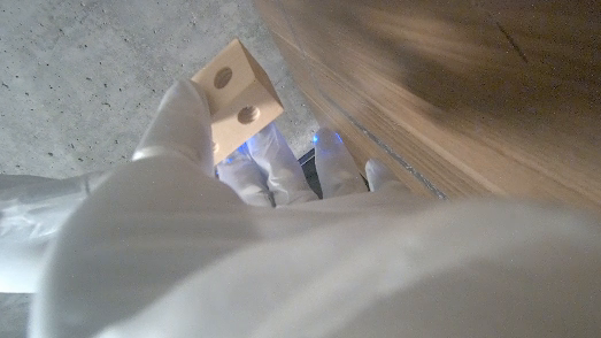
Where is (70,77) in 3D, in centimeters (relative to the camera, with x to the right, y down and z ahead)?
(-48.6, -17.6, 54.5)

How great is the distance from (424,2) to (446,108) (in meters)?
0.071

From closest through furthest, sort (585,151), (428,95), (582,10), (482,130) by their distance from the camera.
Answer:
(582,10) → (585,151) → (482,130) → (428,95)

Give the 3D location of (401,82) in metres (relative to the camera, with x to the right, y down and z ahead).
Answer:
(0.088, -0.069, 0.228)

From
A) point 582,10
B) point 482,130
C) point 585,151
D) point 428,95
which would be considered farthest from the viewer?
point 428,95

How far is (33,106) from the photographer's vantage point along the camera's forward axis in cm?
54.4

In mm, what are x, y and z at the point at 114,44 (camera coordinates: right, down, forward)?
(-391, -239, 546)

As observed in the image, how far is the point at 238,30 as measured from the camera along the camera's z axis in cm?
62.1

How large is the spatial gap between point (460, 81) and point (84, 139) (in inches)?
30.09

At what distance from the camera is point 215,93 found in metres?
0.136

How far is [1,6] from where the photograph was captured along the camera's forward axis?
1.508 feet

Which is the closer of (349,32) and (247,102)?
(247,102)

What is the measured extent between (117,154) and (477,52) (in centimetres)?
77.0

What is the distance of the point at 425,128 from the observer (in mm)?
238

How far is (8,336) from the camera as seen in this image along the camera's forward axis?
81.5 centimetres

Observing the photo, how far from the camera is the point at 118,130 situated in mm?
632

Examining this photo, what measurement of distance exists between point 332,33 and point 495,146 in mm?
205

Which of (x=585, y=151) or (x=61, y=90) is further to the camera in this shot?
(x=61, y=90)

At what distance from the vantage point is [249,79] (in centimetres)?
13.0

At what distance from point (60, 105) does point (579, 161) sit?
2.625 ft

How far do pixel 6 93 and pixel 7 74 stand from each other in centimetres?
4.0

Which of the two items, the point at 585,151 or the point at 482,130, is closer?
the point at 585,151

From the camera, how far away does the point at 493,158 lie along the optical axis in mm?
178
